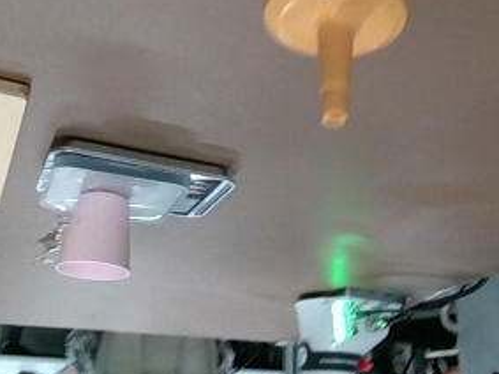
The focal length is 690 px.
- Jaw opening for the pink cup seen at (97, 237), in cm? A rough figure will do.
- 7 centimeters.
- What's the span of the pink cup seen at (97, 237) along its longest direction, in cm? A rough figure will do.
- 9 centimeters.
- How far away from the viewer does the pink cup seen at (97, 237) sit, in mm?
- 717 millimeters.
